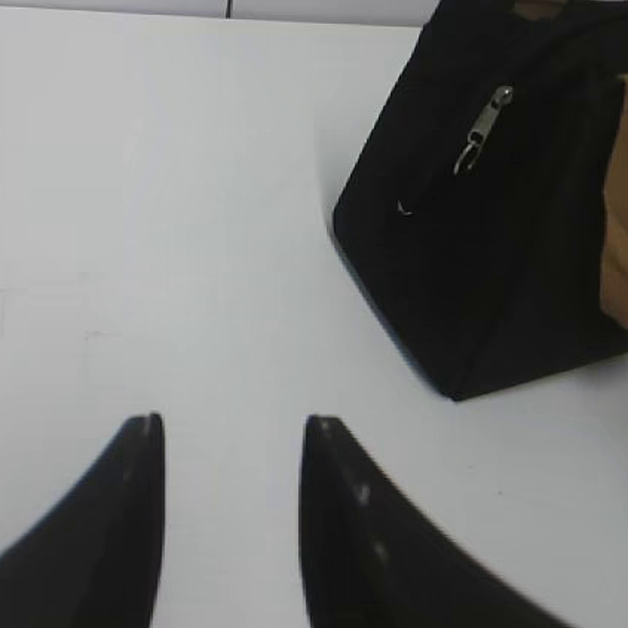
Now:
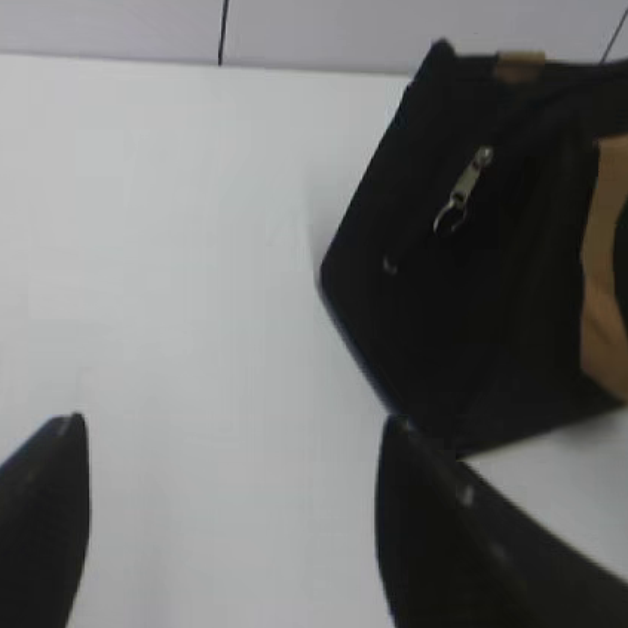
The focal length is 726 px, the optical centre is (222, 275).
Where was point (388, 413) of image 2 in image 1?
[399, 361]
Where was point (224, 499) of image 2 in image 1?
[240, 442]
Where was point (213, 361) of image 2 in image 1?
[225, 309]
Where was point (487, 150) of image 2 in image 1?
[507, 89]
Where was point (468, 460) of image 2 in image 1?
[482, 404]
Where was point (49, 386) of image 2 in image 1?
[62, 335]
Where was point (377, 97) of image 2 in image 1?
[388, 48]
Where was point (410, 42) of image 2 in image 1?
out of view
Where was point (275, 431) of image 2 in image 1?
[289, 377]
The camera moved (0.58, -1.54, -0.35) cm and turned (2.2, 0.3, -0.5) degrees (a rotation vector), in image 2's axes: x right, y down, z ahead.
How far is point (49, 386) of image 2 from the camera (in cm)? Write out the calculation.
Match in image 1: (62, 335)
Lens distortion: small
Corrected for the turn = (62, 335) rotated by (-2.2, -0.3, 0.5) degrees = (57, 362)
Parallax in y = 362 - 386 = -24 px
Pixels from centre = 362 - 275 = 87 px
Depth = (focal length * move down - pixels from centre * move ahead) / parallax = (726 * (-1.54) - 87 * (-0.35)) / (-24) = (-1118.04 - (-30.45)) / (-24) = -1087.59 / (-24) = 45.3 cm
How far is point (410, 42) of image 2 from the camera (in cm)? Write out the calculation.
Match in image 1: out of view, so can't triangulate
Depth by eye: about 70.7 cm
